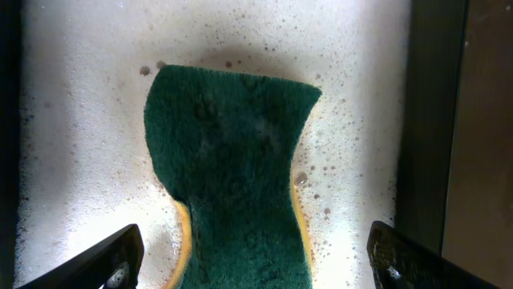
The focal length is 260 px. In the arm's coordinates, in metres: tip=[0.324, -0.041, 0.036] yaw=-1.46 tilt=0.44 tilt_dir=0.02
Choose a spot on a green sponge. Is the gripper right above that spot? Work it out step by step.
Green sponge: pixel (233, 161)
Where the gripper would land: (254, 230)
Offset right in the image ≈ -0.008 m
Offset up in the image ≈ 0.027 m
Image right, in the arm's axes = (cos(yaw), sin(yaw)) = (cos(-1.46), sin(-1.46)) = (0.111, -0.994)
Image up, in the arm's axes = (-sin(yaw), cos(yaw)) = (0.994, 0.111)
Move = offset right · image right + offset up · image up = -0.008 · (0.111, -0.994) + 0.027 · (0.994, 0.111) = (0.026, 0.011) m
New position = tip + move = (0.324, -0.041) + (0.026, 0.011) = (0.350, -0.030) m
Distance to move = √(0.026² + 0.011²) = 0.028 m
Lined up (within 0.02 m)? 0.028 ≥ 0.02, so no
